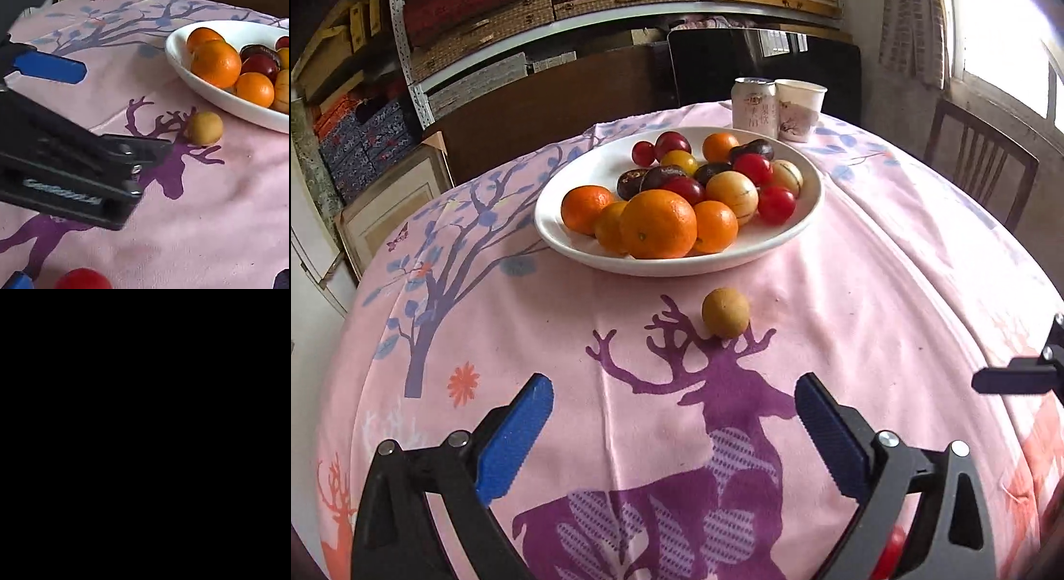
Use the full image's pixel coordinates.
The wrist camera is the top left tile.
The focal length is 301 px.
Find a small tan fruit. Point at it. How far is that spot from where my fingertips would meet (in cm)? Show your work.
Where the fingertips would meet: pixel (157, 271), depth ≈ 12.9 cm
Small tan fruit: pixel (204, 128), depth ≈ 21.9 cm
Forward = object depth - fingertip depth = 21.9 - 12.9 = 9.0 cm
Right of the fingertips ≈ 3.6 cm
Down from the fingertips ≈ -8.2 cm
Total distance = √(forward² + right² + down²) = √(9.0² + 3.6² + (-8.2)²) = 12.7 cm
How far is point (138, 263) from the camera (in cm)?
16.7
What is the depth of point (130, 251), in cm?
17.2
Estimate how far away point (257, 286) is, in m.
0.157
